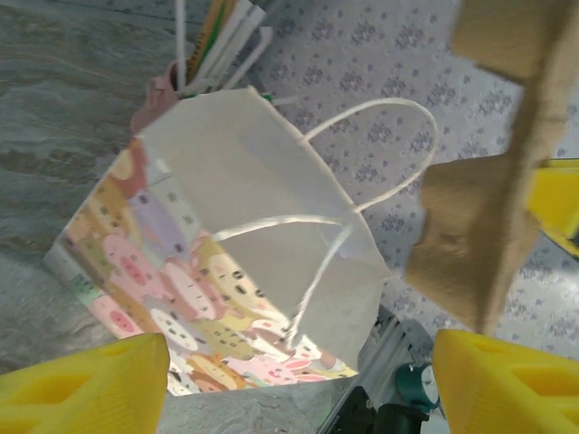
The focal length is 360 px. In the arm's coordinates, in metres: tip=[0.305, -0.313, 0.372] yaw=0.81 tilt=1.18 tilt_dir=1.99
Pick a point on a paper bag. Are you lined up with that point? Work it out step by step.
Paper bag: at (164, 198)
Where the gripper would land if lowered vertically: (23, 416)
Offset right in the image ≈ -0.010 m (measured parallel to the ground, though from here the point appears right of the landing spot)
Offset up in the image ≈ 0.100 m
Image right, in the arm's axes = (cos(yaw), sin(yaw)) = (cos(0.81), sin(0.81)) = (0.689, 0.724)
Image up, in the arm's axes = (-sin(yaw), cos(yaw)) = (-0.724, 0.689)
Move = offset right · image right + offset up · image up = -0.010 · (0.689, 0.724) + 0.100 · (-0.724, 0.689) = (-0.079, 0.062) m
Target = tip + move = (0.305, -0.313) + (-0.079, 0.062) = (0.226, -0.251) m
Length of the move = √((-0.079)² + 0.062²) = 0.100 m
Lined up (within 0.02 m)? 0.100 ≥ 0.02, so no
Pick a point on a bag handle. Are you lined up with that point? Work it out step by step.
Bag handle: at (292, 338)
Where the gripper would land if lowered vertically: (23, 416)
Offset right in the image ≈ 0.089 m
Offset up in the image ≈ 0.037 m
Image right, in the arm's axes = (cos(yaw), sin(yaw)) = (cos(0.81), sin(0.81)) = (0.689, 0.724)
Image up, in the arm's axes = (-sin(yaw), cos(yaw)) = (-0.724, 0.689)
Move = offset right · image right + offset up · image up = 0.089 · (0.689, 0.724) + 0.037 · (-0.724, 0.689) = (0.035, 0.090) m
Target = tip + move = (0.305, -0.313) + (0.035, 0.090) = (0.340, -0.223) m
Length of the move = √(0.035² + 0.090²) = 0.097 m
Lined up (within 0.02 m)? 0.097 ≥ 0.02, so no
